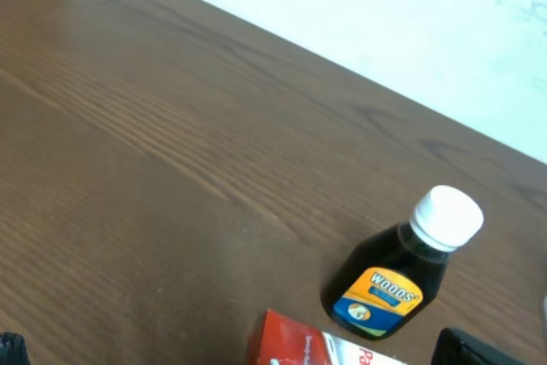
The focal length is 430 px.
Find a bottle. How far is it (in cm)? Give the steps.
Location: (382, 288)
Opposite edges: (377, 233), (436, 293)
Span in the image = √((436 − 377)² + (293 − 233)²) = 84 px
Physical span ≈ 4.7 cm
Distance from the camera = focal length × physical span ÷ span in the image = 430 × 4.7 ÷ 84 = 24.1 cm
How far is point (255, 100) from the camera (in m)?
0.46
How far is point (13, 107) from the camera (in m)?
0.35
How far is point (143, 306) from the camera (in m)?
0.26
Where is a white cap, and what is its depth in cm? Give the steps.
Location: (446, 221)
Opposite edges: (424, 196), (467, 240)
Span in the image = √((467 − 424)² + (240 − 196)²) = 62 px
Physical span ≈ 3.0 cm
Distance from the camera = focal length × physical span ÷ span in the image = 430 × 3.0 ÷ 62 = 20.8 cm
